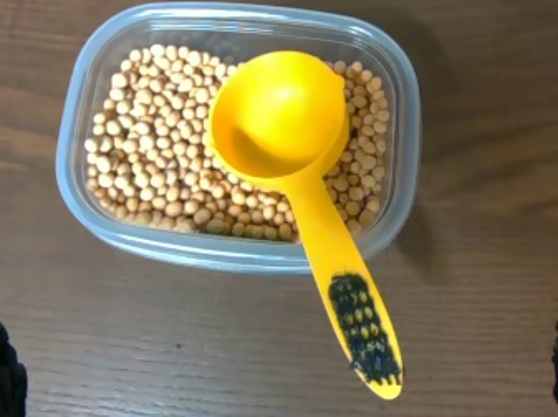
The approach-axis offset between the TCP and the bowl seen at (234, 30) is 7.5 inches.
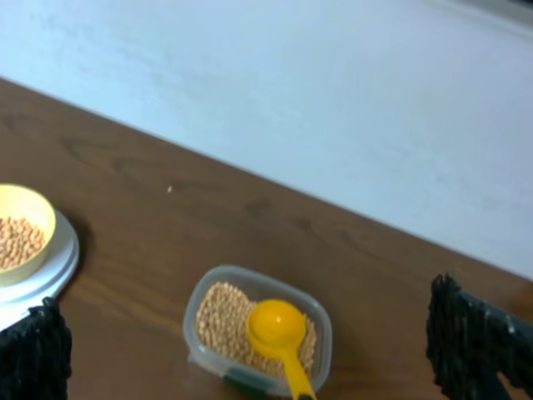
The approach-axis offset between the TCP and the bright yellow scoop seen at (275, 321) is 9.2 inches.
